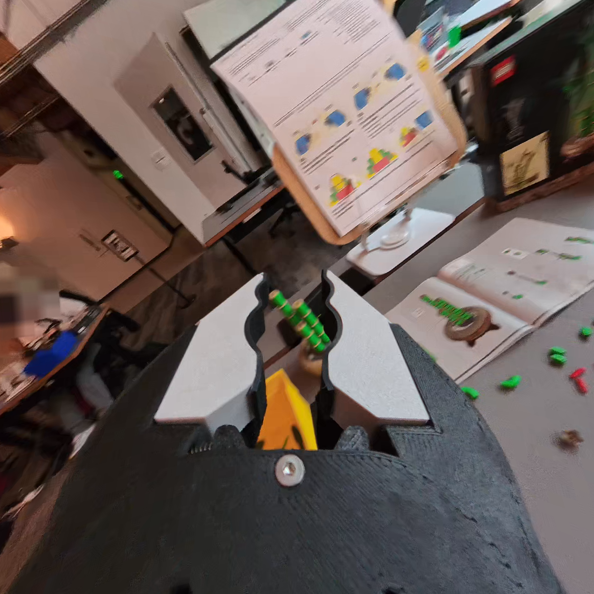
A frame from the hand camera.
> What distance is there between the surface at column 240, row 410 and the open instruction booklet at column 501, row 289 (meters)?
0.467 metres
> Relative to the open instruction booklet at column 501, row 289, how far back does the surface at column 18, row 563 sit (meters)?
1.209 metres
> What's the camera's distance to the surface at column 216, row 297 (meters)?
2.868 metres
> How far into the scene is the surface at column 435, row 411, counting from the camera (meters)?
0.065 metres
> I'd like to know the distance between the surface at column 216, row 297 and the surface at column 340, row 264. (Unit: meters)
2.419 metres
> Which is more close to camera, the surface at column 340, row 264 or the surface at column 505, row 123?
The surface at column 505, row 123
